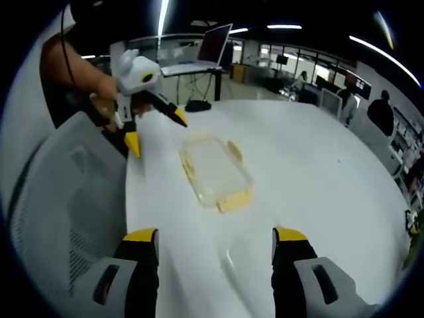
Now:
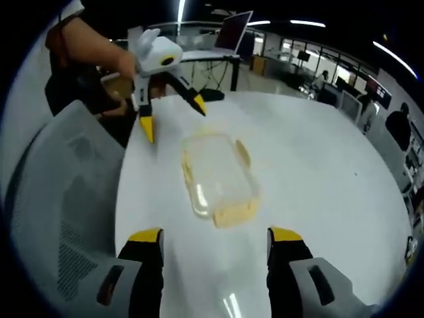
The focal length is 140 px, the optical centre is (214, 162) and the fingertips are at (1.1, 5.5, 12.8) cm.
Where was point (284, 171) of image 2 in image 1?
[273, 163]
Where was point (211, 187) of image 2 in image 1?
[210, 180]
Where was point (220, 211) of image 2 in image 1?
[223, 199]
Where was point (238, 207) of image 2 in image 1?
[237, 194]
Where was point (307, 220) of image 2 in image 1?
[300, 202]
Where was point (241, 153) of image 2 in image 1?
[233, 151]
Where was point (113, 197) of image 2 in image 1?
[121, 201]
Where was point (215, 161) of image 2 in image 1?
[211, 160]
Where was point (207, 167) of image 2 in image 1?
[204, 165]
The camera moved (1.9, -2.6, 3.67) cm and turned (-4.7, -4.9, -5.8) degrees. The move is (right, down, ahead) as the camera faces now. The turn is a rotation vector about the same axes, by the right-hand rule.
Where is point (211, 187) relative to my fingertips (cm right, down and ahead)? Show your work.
Match in image 1: (210, 180)
Lens distortion: small
Without the rotation = (210, 180) rotated by (4.7, 4.9, 5.8) degrees = (221, 169)
Disparity in y = 169 - 187 = -18 px
Pixels from centre = 169 - 162 = 7 px
Depth = (focal length × move down - pixels from centre × move ahead) / disparity = (140 × (-2.6) - 7 × 3.67) / (-18) = (-364 - 25.69) / (-18) = -389.69 / (-18) = 21.6 cm
Right of the camera = (x - centre x) × depth / focal length = (211 - 214) × 21.6 / 140 = -0.5 cm
Down from the camera = (y - centre y) × depth / focal length = (187 - 162) × 21.6 / 140 = 3.9 cm
From the fingertips = (right, down, depth) - fingertips = (-0.5, 3.9, 21.6) - (1.1, 5.5, 12.8) = (-1.6, -1.6, 8.8) cm
Is that point where the fingertips would close? no
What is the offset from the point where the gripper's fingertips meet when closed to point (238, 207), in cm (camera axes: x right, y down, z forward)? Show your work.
Match in image 1: (237, 194)
Lens distortion: small
Without the rotation = (237, 194) rotated by (4.7, 4.9, 5.8) degrees = (246, 185)
Disparity in y = 185 - 207 = -22 px
Pixels from centre = 185 - 162 = 23 px
Depth = (focal length × move down - pixels from centre × move ahead) / disparity = (140 × (-2.6) - 23 × 3.67) / (-22) = (-364 - 84.41) / (-22) = -448.41 / (-22) = 20.4 cm
Right of the camera ≈ 3.7 cm
Down from the camera ≈ 6.9 cm
From the fingertips = (right, down, depth) - fingertips = (3.7, 6.9, 20.4) - (1.1, 5.5, 12.8) = (2.6, 1.4, 7.6) cm
Is that point where the fingertips would close? no
